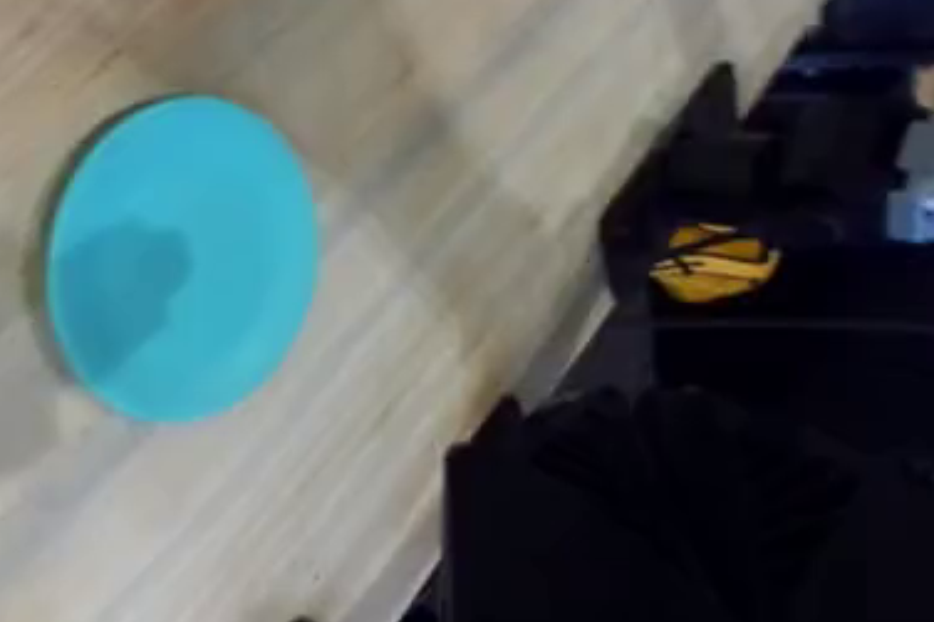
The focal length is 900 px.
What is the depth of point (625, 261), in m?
0.591
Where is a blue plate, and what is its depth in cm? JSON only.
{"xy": [187, 241], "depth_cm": 32.2}
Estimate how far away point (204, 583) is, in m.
0.365
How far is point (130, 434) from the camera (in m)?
0.324
